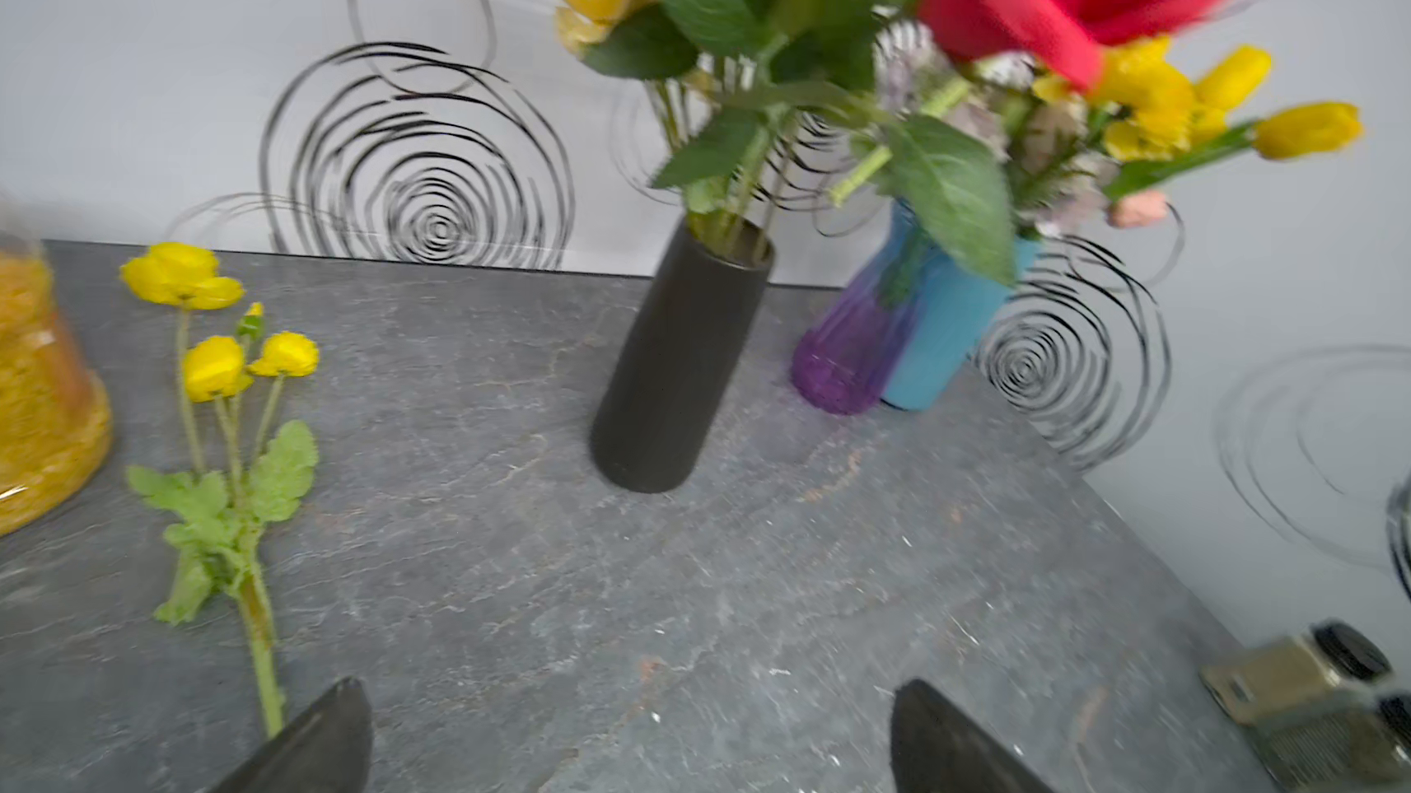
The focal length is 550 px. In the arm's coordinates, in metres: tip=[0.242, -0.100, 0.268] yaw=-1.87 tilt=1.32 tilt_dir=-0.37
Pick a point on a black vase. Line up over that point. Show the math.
Black vase: at (696, 314)
Where the gripper would land: below the picture
Offset right in the picture ≈ 0.072 m
Offset up in the picture ≈ 0.263 m
Picture right, in the arm's axes = (cos(yaw), sin(yaw)) = (cos(-1.87), sin(-1.87)) = (-0.295, -0.956)
Picture up, in the arm's axes = (-sin(yaw), cos(yaw)) = (0.956, -0.295)
Move = offset right × picture right + offset up × picture up = 0.072 × (-0.295, -0.956) + 0.263 × (0.956, -0.295) = (0.230, -0.146) m
New position = tip + move = (0.242, -0.100) + (0.230, -0.146) = (0.472, -0.246) m
Distance to move = √(0.230² + (-0.146)²) = 0.272 m
Lined up before moving (within 0.02 m)? 0.272 ≥ 0.02, so no
